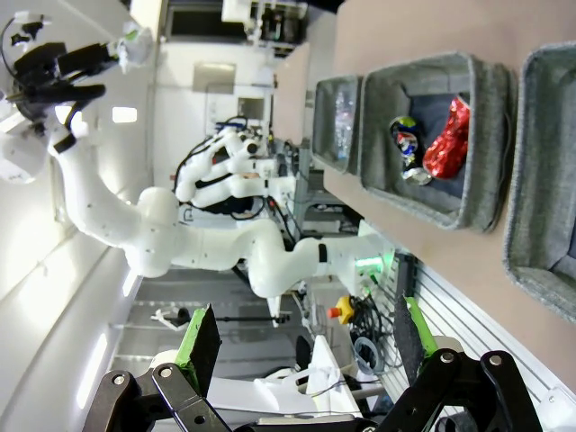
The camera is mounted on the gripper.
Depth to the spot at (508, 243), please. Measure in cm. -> The camera is 26.6 centimeters from the spot at (508, 243).
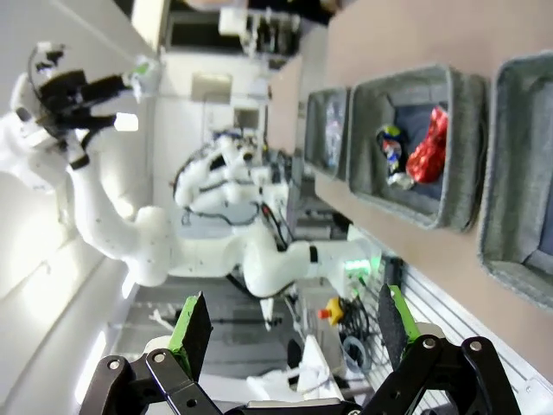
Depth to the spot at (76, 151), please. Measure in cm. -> The camera is 46.8 centimeters from the spot at (76, 151).
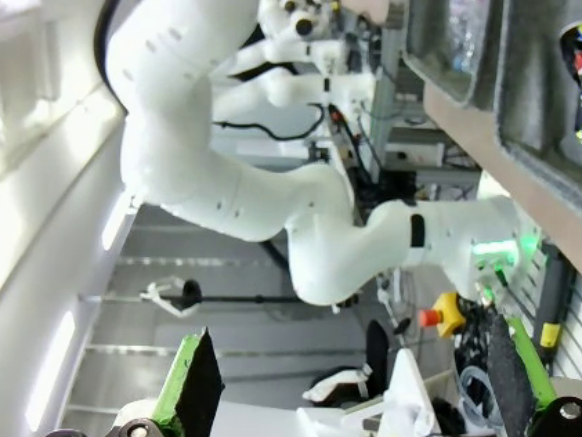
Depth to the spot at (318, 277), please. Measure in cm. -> The camera is 77.3 centimeters from the spot at (318, 277).
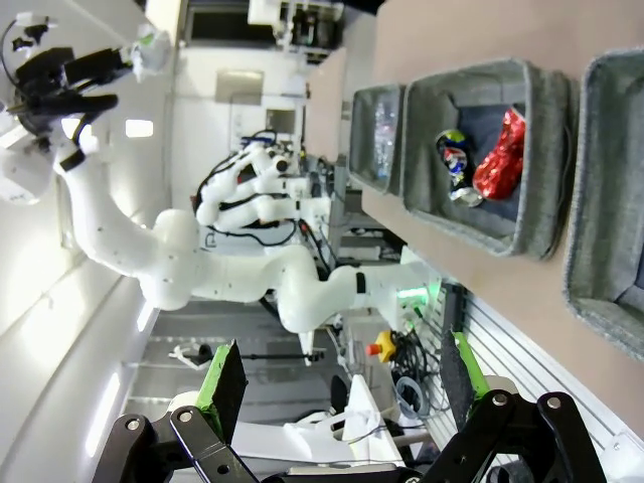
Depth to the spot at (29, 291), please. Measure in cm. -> The camera is 176.0 centimeters from the spot at (29, 291).
